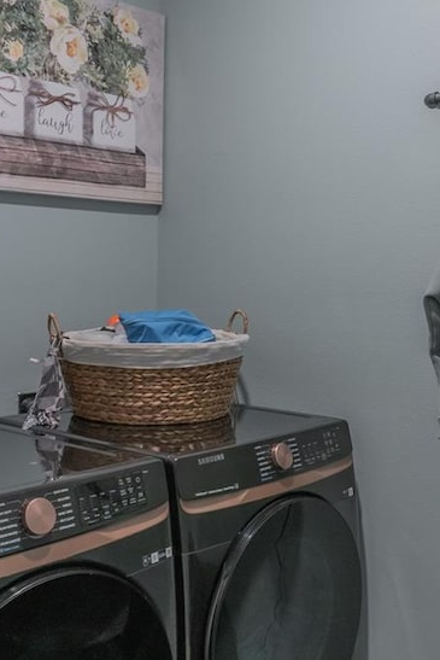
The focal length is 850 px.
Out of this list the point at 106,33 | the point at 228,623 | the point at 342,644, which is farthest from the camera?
the point at 106,33

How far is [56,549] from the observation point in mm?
1431

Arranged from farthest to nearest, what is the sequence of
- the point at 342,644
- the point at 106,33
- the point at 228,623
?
the point at 106,33 → the point at 342,644 → the point at 228,623

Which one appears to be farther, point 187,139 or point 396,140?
point 187,139

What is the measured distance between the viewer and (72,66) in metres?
2.39

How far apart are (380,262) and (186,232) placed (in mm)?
702

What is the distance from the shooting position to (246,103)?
8.00 ft

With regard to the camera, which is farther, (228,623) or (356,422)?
(356,422)

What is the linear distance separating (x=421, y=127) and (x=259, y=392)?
33.5 inches

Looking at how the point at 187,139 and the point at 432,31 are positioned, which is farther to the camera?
the point at 187,139

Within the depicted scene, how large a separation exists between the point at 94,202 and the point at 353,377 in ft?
3.02

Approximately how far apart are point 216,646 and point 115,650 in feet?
0.89

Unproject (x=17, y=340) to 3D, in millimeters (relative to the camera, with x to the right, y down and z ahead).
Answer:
(-553, 30, 2320)

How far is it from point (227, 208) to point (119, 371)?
0.73 meters

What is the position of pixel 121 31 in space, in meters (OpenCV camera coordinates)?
(-0.29, -0.87, 2.51)

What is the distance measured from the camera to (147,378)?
1.98 m

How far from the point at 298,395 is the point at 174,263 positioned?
0.62 meters

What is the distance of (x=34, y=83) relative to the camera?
7.56 ft

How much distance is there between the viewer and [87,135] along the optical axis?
8.00 ft

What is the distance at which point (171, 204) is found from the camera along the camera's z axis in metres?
2.66

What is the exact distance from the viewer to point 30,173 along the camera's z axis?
2.31 m

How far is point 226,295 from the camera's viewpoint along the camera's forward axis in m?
2.51

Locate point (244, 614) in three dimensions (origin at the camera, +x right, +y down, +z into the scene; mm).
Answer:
(51, 607, 1802)
